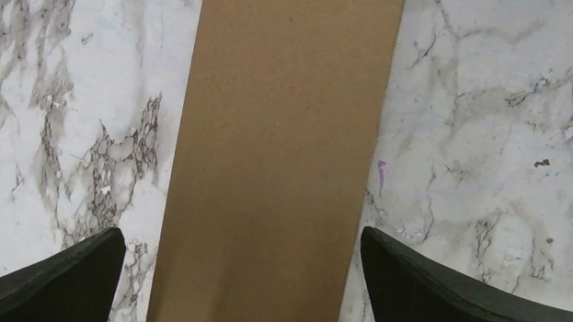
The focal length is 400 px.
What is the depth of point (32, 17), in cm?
34.3
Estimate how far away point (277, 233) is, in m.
0.118
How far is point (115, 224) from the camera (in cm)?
33.3
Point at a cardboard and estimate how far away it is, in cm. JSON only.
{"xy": [301, 18], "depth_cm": 11.6}
